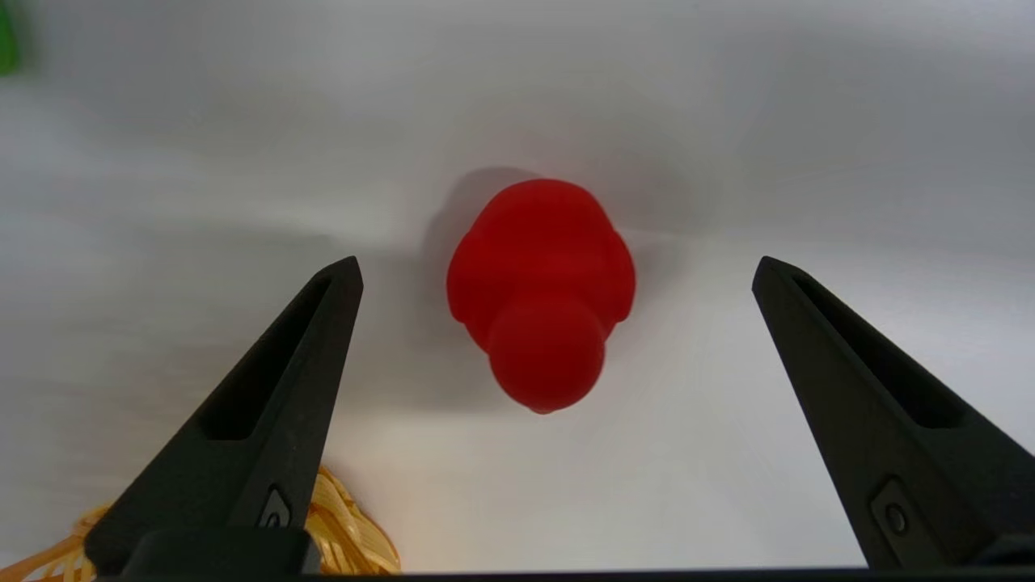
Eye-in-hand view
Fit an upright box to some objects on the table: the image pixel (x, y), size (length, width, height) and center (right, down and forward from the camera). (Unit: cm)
red toy figure: [540, 280]; [4.2, 4.1, 3.9]; [0.6, -0.3, 12.5] cm

